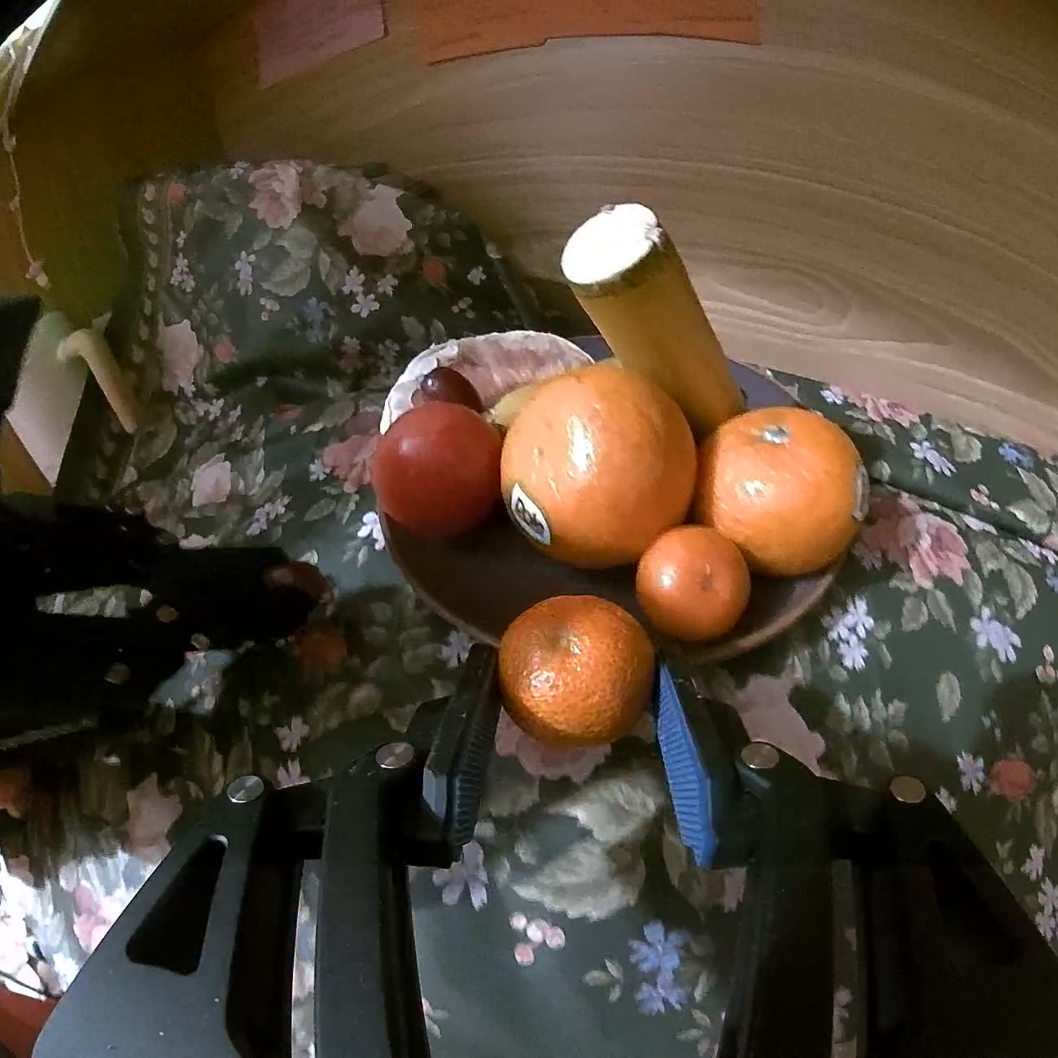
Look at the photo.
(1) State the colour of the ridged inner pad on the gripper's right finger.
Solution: The ridged inner pad on the right finger is blue.
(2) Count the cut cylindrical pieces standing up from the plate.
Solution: There is one cut cylindrical piece standing up from the plate.
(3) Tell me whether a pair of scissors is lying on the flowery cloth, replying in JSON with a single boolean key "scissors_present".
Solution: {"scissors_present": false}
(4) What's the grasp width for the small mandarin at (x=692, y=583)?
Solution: 0.034 m
